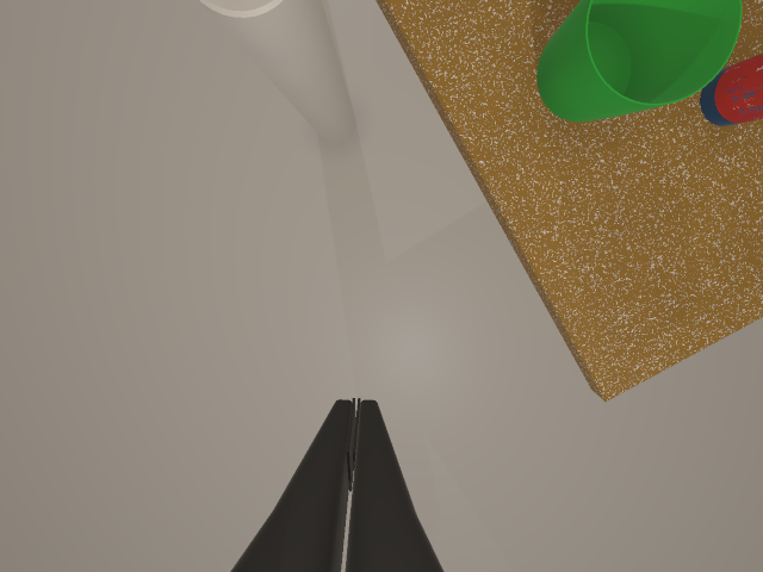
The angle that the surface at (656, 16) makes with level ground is 85 deg.
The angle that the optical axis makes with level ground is 79 deg.
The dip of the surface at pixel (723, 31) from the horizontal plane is 88 deg.
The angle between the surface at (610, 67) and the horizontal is 0 deg.
